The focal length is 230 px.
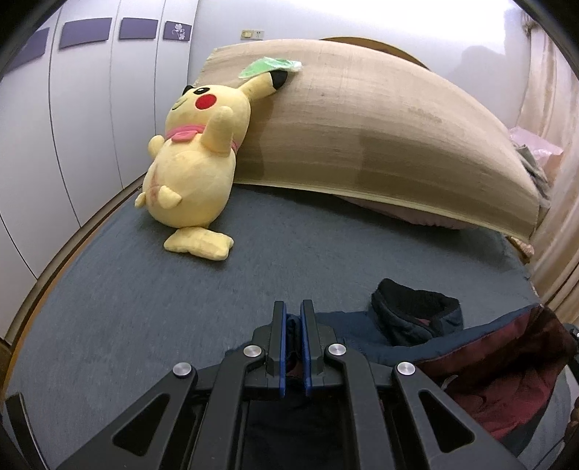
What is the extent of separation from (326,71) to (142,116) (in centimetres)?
129.6

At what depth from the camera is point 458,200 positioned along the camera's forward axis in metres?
0.44

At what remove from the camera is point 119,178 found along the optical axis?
41.93 inches

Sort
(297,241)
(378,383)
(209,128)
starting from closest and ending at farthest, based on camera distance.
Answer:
1. (378,383)
2. (209,128)
3. (297,241)

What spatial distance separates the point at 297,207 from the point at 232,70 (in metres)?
0.41

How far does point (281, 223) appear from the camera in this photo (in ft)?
1.51

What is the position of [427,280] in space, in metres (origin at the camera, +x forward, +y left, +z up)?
(0.414, -0.301, -0.095)

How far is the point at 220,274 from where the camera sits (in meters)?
0.34

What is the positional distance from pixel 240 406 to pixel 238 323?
0.809 ft

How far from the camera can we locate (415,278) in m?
0.41

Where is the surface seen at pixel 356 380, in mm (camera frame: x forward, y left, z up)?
(60, -22, -47)

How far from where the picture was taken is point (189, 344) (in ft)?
0.80

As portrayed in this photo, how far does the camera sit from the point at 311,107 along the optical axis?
399mm

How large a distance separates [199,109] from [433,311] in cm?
51.7

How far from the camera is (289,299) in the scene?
1.073 ft

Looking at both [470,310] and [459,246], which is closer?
[470,310]

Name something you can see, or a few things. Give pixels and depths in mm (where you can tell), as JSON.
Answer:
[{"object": "navy padded jacket", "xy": [454, 348]}, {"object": "bed", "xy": [143, 309], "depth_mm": 261}]
